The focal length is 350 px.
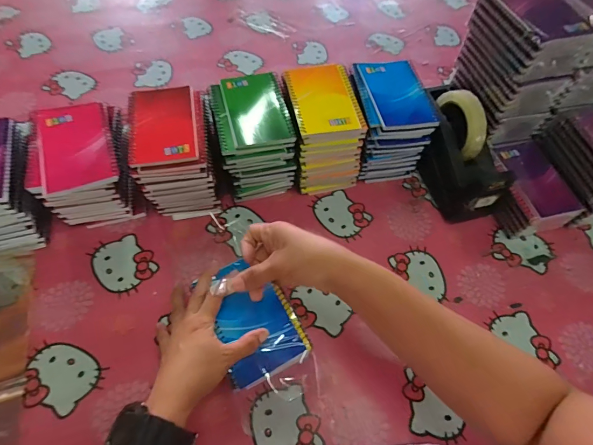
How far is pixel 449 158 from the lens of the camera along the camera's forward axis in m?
0.51

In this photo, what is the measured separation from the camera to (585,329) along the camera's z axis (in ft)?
1.51

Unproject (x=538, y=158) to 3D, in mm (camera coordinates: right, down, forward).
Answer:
(384, -102, 549)

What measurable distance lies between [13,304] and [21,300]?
1.1 cm

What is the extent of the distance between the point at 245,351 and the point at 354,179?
314mm

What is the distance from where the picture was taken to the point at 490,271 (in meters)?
0.50

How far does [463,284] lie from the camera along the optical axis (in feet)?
1.59

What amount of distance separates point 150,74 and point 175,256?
0.39 m

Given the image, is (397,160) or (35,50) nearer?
(397,160)

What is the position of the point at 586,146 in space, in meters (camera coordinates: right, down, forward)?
(0.408, -0.107, 0.486)

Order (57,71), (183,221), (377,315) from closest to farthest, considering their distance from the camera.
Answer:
(377,315) → (183,221) → (57,71)

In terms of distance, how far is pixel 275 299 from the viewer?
0.41m

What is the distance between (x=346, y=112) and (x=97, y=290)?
1.333 feet

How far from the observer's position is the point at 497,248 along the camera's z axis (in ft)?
1.69

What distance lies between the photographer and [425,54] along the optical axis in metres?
0.74

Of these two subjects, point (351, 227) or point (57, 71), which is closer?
point (351, 227)

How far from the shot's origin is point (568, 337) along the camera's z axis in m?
0.46

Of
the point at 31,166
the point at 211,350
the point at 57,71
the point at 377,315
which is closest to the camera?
the point at 377,315

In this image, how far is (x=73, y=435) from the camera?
37.3cm

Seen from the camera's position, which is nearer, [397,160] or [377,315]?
[377,315]

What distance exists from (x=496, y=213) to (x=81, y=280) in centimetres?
60.6

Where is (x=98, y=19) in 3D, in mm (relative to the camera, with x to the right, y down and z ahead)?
(-422, -433, 736)

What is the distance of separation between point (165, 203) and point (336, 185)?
25.9 cm
